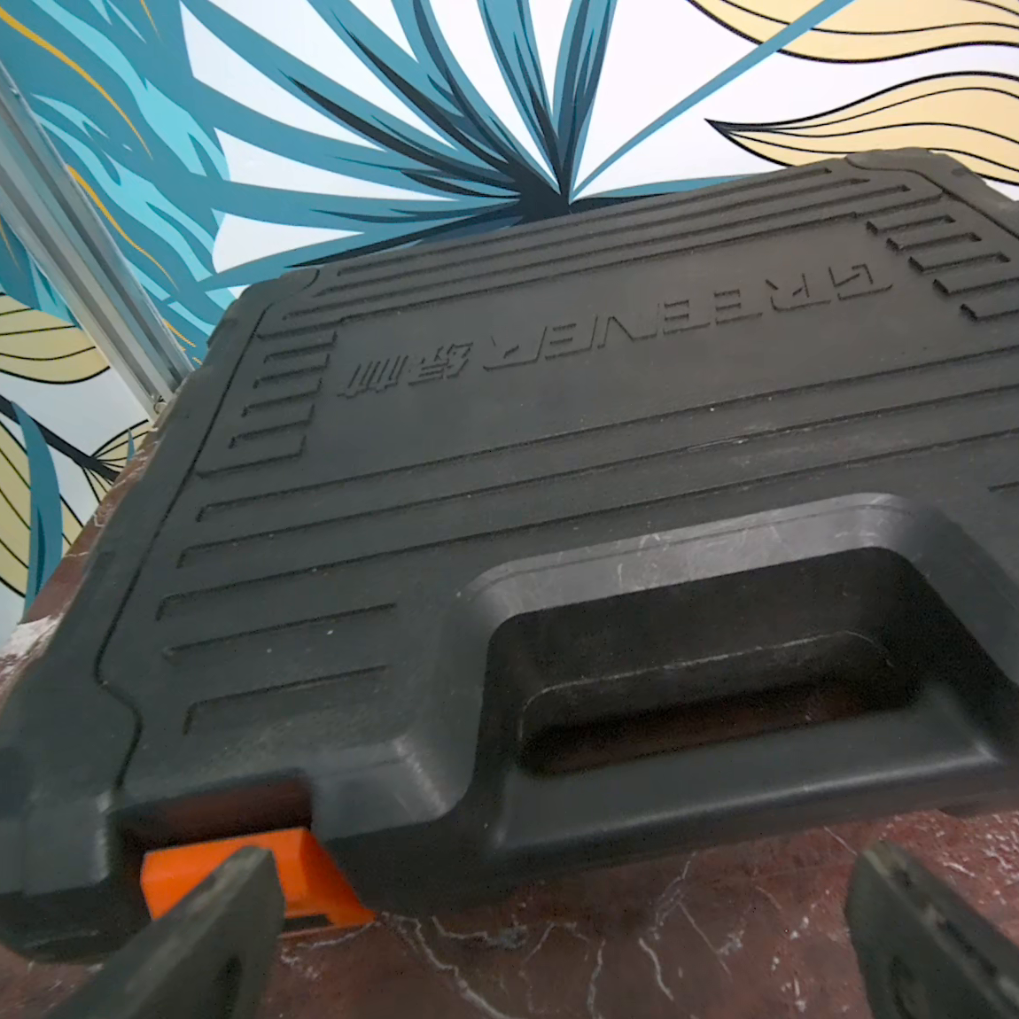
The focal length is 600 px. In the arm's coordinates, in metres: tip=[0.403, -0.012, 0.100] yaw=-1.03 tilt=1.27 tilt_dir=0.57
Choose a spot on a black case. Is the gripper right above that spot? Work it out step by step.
Black case: pixel (633, 440)
Where the gripper would land: (600, 992)
Error right in the image: about 0.020 m
Error up in the image: about 0.114 m
Image right, in the arm's axes = (cos(yaw), sin(yaw)) = (cos(-1.03), sin(-1.03)) = (0.515, -0.857)
Image up, in the arm's axes = (-sin(yaw), cos(yaw)) = (0.857, 0.515)
Move = error right * image right + error up * image up = 0.020 * (0.515, -0.857) + 0.114 * (0.857, 0.515) = (0.108, 0.042) m
New position = tip + move = (0.403, -0.012) + (0.108, 0.042) = (0.511, 0.030) m
Distance to move = sqrt(0.108^2 + 0.042^2) = 0.116 m
Lined up (within 0.02 m)? 0.116 >= 0.02, so no
